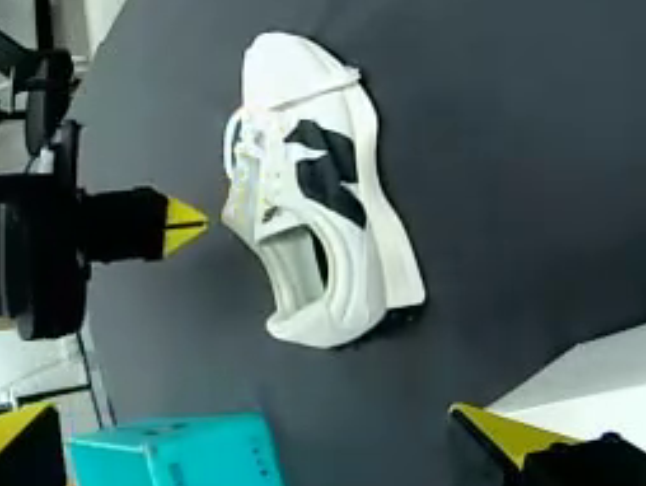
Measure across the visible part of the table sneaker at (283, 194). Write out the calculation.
Real size ≈ 13.2 cm
Edges: (222, 212), (376, 169)
Size in pixels = √((376 - 222)² + (212 - 169)²) = 160 px
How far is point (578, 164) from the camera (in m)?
0.30
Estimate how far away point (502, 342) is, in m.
0.36
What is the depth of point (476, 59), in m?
0.36
